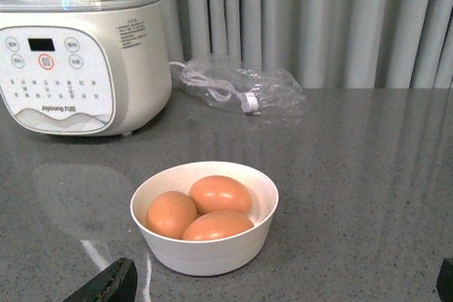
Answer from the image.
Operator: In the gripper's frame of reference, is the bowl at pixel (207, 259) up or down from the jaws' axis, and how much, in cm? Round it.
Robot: down by 11 centimetres
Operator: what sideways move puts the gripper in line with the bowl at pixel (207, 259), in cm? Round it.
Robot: left by 4 centimetres
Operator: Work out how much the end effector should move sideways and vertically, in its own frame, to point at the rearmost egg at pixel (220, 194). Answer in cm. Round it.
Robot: left by 3 centimetres and down by 10 centimetres
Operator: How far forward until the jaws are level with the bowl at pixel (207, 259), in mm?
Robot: 129 millimetres
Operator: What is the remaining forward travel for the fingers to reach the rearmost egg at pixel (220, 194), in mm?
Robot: 196 millimetres
